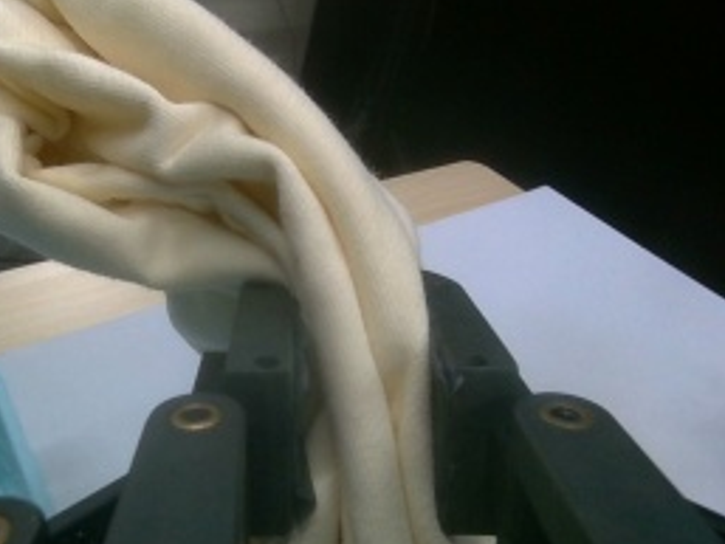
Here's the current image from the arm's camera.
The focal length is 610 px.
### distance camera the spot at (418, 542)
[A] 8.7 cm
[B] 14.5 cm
[A] 8.7 cm

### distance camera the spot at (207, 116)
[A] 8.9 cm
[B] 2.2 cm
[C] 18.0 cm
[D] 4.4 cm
[A] 8.9 cm

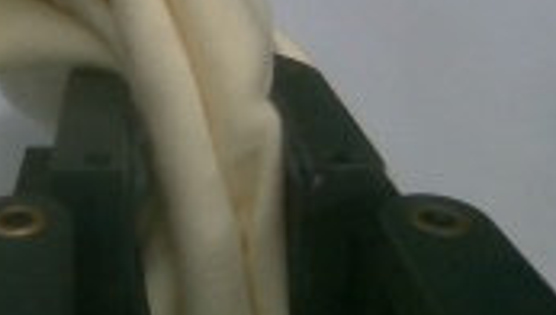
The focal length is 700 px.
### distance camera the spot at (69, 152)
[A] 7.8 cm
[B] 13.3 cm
[A] 7.8 cm

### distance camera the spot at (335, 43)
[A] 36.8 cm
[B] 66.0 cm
[A] 36.8 cm

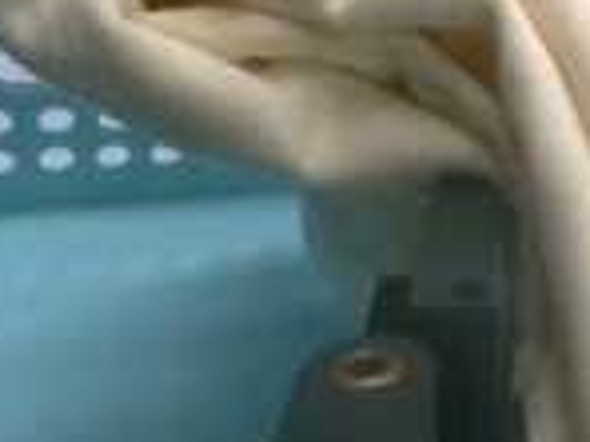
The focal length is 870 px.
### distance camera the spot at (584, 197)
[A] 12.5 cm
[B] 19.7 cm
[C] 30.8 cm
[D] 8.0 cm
[D] 8.0 cm

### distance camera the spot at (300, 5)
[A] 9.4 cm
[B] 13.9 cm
[A] 9.4 cm

